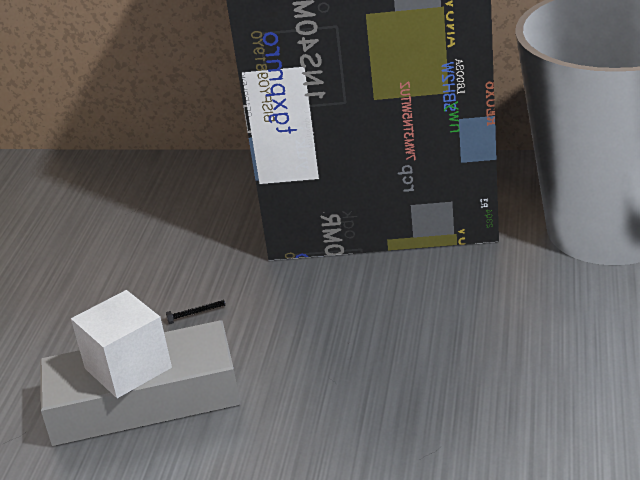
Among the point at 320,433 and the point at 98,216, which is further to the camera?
the point at 98,216

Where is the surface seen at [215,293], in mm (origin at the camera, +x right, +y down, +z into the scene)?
(-45, 23, 522)

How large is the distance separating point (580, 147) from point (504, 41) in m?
0.11

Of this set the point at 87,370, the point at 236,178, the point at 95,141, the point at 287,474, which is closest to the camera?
the point at 287,474

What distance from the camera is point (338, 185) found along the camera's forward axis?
1.688 feet

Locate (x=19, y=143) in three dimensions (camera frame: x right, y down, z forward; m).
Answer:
(-0.161, -0.052, 0.649)

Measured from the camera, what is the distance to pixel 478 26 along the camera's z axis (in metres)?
0.47

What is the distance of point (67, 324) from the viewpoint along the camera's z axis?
20.27 inches

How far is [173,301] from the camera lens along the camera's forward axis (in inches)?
20.48

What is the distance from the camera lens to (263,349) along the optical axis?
486mm

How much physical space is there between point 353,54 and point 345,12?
0.02m

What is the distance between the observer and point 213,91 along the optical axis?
23.93 inches

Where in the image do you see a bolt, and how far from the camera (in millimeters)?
(193,311), 508 millimeters

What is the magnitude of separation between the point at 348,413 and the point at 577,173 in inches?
5.26

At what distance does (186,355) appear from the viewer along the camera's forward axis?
45.8 cm

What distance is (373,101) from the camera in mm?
492

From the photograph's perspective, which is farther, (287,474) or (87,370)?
(87,370)

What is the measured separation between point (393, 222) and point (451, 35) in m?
0.09
